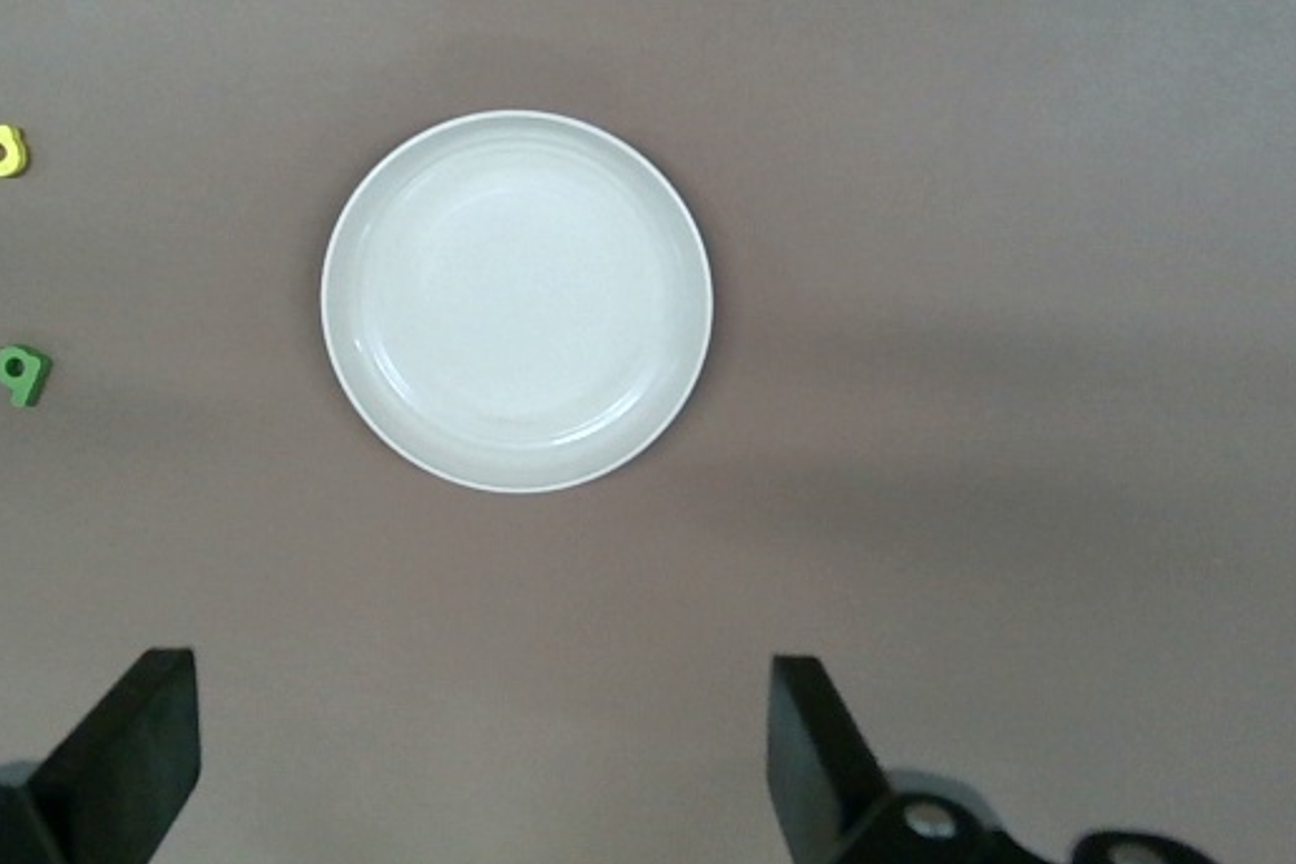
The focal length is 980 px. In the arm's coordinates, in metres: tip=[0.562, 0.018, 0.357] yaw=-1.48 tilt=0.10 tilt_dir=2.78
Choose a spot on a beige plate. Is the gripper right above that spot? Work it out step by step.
Beige plate: pixel (518, 297)
Spot straight below the gripper: (558, 297)
Offset right in the image: about -0.020 m
Offset up in the image: about 0.000 m
Image right, in the arm's axes = (cos(yaw), sin(yaw)) = (cos(-1.48), sin(-1.48)) = (0.091, -0.996)
Image up, in the arm's axes = (-sin(yaw), cos(yaw)) = (0.996, 0.091)
Move = offset right * image right + offset up * image up = -0.020 * (0.091, -0.996) + 0.000 * (0.996, 0.091) = (-0.002, 0.020) m
Target = tip + move = (0.562, 0.018) + (-0.002, 0.020) = (0.560, 0.038) m
Length of the move = sqrt((-0.002)^2 + 0.020^2) = 0.02010 m
Lined up (within 0.02 m)? 0.02010 >= 0.02, so no
